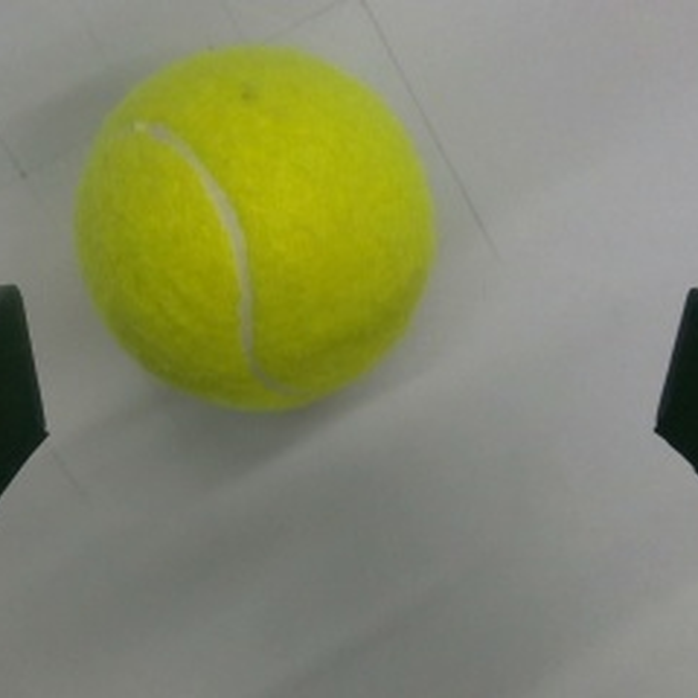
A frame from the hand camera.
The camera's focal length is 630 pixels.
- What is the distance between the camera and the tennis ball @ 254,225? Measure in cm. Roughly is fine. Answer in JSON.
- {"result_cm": 9}
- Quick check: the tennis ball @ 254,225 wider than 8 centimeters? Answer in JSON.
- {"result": false}
